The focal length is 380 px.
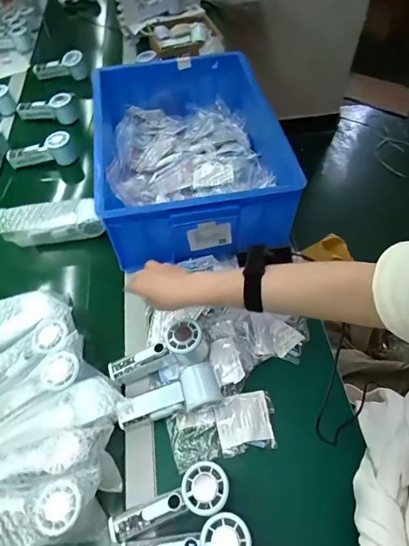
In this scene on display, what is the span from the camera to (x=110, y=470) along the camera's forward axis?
524mm

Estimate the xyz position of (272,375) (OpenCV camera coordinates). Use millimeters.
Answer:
(108, 162, 597)

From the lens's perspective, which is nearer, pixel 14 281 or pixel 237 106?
pixel 237 106

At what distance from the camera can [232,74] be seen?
34.29 inches

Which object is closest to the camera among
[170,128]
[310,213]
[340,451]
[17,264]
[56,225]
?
[340,451]

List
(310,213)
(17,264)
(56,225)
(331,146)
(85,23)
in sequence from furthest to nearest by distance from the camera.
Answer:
(331,146) → (310,213) → (85,23) → (17,264) → (56,225)

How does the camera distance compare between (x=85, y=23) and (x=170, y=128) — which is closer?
(x=170, y=128)

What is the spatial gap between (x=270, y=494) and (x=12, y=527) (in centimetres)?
33.0

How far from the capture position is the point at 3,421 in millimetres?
500

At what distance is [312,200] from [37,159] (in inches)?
42.74

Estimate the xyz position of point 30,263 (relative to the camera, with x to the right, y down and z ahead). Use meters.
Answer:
(-0.468, -0.025, 1.011)

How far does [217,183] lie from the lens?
2.386 ft

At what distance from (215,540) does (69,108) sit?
3.338ft

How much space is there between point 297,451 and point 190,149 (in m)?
0.610

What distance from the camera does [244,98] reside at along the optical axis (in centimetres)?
89.1

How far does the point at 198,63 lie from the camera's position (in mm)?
866

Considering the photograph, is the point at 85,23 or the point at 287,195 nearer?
the point at 287,195

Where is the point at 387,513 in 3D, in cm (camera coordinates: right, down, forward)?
(18.6, 24.4, 38.2)

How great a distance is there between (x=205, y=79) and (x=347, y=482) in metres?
0.849

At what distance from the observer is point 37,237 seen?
766mm

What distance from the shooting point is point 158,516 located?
46.0cm

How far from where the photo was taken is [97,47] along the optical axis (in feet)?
4.660

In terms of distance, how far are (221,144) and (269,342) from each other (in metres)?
0.440
